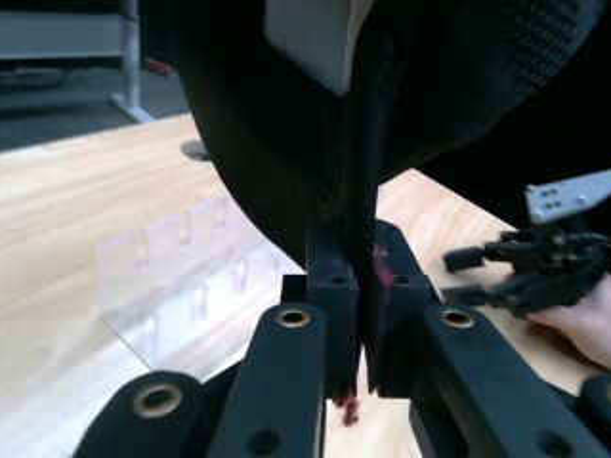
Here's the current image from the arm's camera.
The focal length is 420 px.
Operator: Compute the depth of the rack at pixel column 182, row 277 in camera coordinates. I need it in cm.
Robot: 35 cm
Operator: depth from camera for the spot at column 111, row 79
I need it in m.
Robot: 2.13 m
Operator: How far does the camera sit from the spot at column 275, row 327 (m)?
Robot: 0.07 m
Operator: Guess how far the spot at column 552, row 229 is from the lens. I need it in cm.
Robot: 35 cm
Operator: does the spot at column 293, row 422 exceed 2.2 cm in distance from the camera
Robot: yep
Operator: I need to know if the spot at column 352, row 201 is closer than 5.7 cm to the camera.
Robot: nope
